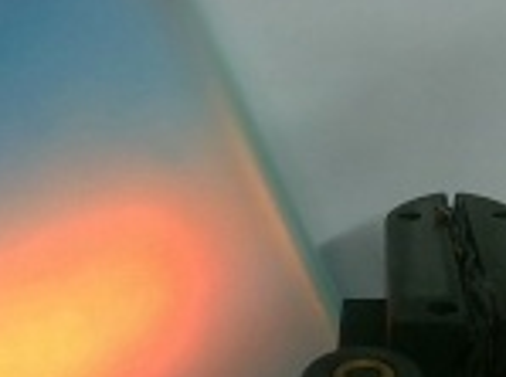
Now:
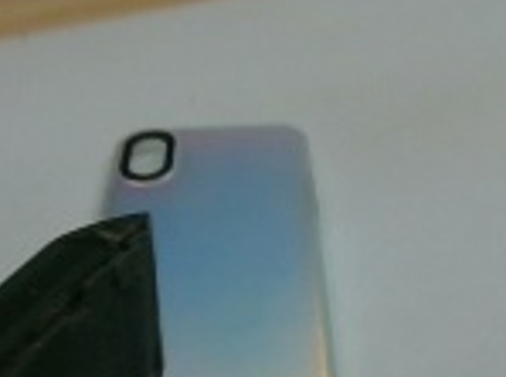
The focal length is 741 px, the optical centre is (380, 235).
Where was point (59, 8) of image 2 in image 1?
out of view
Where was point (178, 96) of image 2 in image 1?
out of view
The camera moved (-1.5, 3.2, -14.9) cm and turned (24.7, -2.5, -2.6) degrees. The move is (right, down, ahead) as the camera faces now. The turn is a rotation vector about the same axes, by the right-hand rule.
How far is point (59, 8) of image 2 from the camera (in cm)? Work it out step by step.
Same point in image 1: out of view, so can't triangulate
Estimated depth ≈ 41.5 cm
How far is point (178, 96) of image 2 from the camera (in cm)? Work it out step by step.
Same point in image 1: out of view, so can't triangulate
Estimated depth ≈ 32.7 cm
